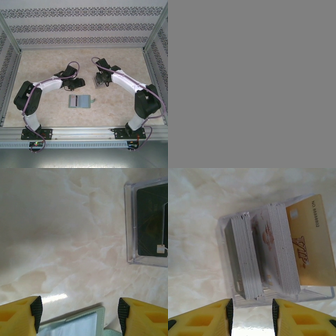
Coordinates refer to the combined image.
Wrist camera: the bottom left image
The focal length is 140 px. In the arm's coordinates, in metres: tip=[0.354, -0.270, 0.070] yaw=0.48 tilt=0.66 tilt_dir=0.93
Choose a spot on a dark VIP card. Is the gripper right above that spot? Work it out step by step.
Dark VIP card: pixel (160, 220)
Where the gripper would land: (49, 279)
Offset right in the picture ≈ 0.122 m
Offset up in the picture ≈ 0.059 m
Picture right, in the arm's axes = (cos(yaw), sin(yaw)) = (cos(0.48), sin(0.48)) = (0.887, 0.462)
Picture up, in the arm's axes = (-sin(yaw), cos(yaw)) = (-0.462, 0.887)
Move = offset right * picture right + offset up * picture up = 0.122 * (0.887, 0.462) + 0.059 * (-0.462, 0.887) = (0.081, 0.109) m
Target = tip + move = (0.354, -0.270) + (0.081, 0.109) = (0.435, -0.161) m
Length of the move = sqrt(0.081^2 + 0.109^2) = 0.136 m
Lined up (within 0.02 m)? 0.136 >= 0.02, so no
